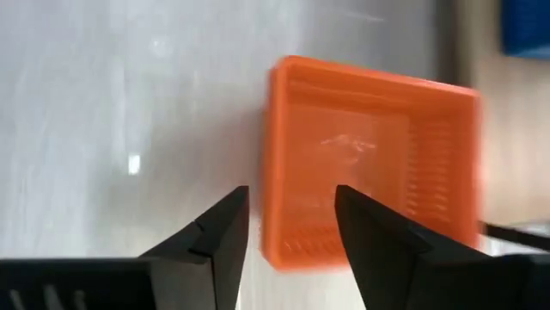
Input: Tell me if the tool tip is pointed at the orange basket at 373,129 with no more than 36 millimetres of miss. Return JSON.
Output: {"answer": false}
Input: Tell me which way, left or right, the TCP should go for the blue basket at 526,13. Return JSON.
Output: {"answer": "right"}
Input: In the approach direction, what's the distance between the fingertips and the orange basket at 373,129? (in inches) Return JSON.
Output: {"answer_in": 4.7}
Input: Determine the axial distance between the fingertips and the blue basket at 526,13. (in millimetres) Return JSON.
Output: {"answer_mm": 139}
